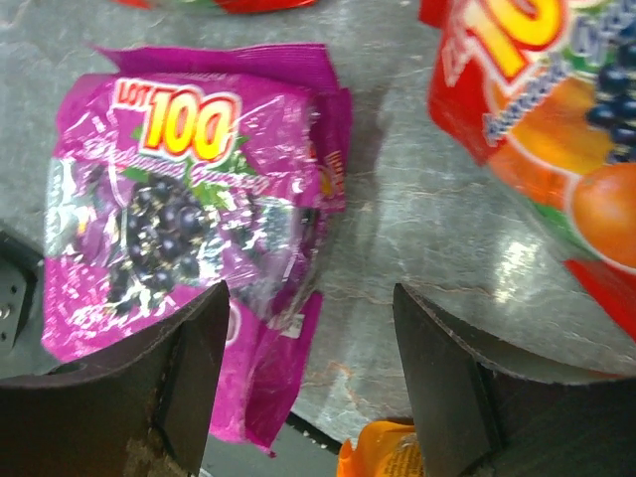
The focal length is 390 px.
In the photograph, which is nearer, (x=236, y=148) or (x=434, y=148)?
(x=236, y=148)

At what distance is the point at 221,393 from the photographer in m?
0.161

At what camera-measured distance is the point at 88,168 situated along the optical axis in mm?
183

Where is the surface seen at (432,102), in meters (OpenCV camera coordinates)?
(0.048, -0.057, 0.161)

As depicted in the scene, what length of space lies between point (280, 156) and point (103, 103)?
0.091 m

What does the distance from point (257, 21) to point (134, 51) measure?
6.6 centimetres

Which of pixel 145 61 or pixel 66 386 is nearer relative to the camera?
pixel 66 386

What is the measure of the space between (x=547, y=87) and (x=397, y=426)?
0.534 feet

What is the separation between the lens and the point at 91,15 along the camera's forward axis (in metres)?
0.241

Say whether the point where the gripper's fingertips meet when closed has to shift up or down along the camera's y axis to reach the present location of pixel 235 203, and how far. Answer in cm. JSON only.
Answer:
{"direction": "up", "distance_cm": 3.6}

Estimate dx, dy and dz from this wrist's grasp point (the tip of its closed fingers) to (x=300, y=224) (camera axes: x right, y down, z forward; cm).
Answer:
(-0.4, -2.7, 0.6)

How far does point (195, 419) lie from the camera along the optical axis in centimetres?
10.6

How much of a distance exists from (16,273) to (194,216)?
0.199 meters

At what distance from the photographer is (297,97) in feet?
0.478

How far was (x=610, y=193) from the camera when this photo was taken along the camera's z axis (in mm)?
110

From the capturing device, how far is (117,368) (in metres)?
0.074

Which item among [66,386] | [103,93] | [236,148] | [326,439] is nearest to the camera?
[66,386]

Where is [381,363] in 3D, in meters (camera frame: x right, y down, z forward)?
(0.034, 0.064, 0.200)

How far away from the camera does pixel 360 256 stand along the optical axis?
0.650 ft

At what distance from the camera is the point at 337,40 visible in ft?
0.625

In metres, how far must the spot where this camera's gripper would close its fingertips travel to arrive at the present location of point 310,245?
0.023

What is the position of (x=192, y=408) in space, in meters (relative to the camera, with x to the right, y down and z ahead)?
(-0.033, 0.045, 0.103)

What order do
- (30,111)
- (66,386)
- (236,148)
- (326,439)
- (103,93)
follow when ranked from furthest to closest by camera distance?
(30,111) → (326,439) → (103,93) → (236,148) → (66,386)

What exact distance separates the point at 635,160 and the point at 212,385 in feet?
0.449

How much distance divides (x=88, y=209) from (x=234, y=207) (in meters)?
0.082

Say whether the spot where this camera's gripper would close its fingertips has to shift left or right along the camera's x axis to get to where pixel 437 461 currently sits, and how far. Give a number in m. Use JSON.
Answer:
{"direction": "right", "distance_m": 0.033}
